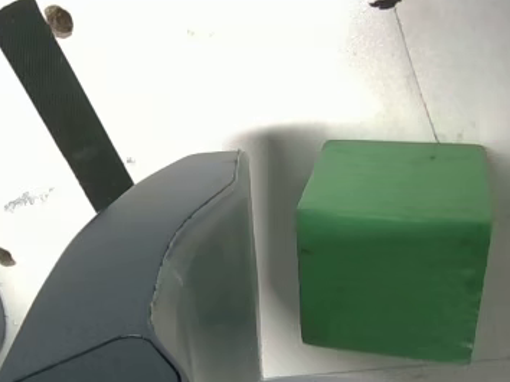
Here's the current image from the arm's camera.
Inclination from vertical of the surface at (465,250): 87°
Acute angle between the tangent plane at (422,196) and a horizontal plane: 90°
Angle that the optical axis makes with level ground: 57°
